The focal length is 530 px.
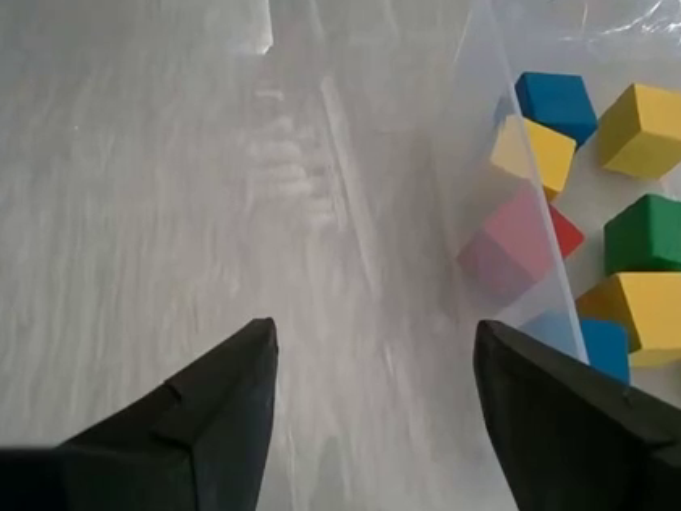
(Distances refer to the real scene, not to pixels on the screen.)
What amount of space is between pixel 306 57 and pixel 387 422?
0.606ft

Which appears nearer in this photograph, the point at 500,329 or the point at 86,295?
the point at 500,329

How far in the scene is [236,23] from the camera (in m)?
0.28

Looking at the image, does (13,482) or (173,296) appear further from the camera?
(173,296)

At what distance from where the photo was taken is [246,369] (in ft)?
0.27

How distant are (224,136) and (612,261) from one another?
0.18m

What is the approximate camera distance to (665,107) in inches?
9.63

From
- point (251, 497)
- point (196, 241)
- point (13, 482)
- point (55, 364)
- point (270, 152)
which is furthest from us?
point (270, 152)

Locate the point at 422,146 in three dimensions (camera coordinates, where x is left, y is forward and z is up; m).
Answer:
(-0.040, 0.257, 0.053)

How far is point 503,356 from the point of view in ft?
0.29

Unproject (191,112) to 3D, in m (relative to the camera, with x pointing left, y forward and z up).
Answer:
(0.070, 0.244, 0.067)

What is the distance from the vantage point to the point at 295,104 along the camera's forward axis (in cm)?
25.6

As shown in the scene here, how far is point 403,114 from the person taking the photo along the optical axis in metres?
0.27

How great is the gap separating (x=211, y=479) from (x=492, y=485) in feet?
0.50

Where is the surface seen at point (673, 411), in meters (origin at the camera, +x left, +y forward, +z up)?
(-0.042, 0.067, -0.020)

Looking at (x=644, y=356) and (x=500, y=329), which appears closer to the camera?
(x=500, y=329)

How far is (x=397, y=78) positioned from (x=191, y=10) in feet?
0.37

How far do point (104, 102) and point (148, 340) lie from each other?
11.8 centimetres

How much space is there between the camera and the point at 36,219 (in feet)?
0.68

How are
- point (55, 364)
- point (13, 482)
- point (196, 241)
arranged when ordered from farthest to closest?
point (196, 241) > point (55, 364) > point (13, 482)

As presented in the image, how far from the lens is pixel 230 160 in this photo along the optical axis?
236 millimetres

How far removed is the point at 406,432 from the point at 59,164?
0.594 ft

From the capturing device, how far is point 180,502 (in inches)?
2.34
